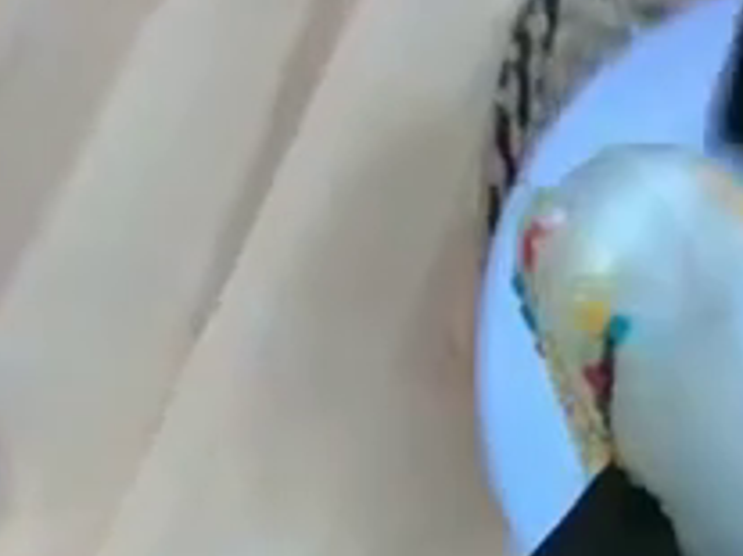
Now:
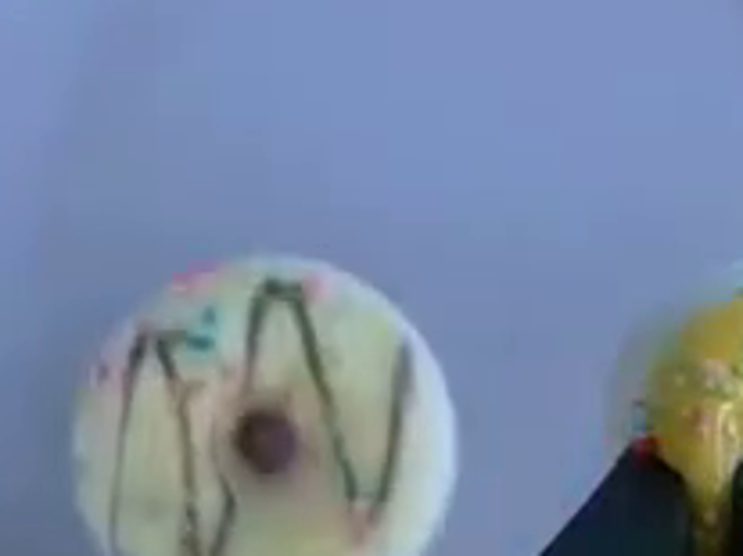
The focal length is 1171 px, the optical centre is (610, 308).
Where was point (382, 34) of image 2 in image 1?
out of view
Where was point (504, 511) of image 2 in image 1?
out of view
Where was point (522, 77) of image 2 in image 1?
out of view
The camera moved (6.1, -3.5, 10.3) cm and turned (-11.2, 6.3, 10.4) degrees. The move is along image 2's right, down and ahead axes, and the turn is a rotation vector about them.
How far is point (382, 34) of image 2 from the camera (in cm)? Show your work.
Same point in image 1: out of view, so can't triangulate
Depth by eye: about 17.8 cm
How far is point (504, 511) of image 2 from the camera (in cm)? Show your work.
Same point in image 1: out of view, so can't triangulate
Depth by eye: about 16.8 cm
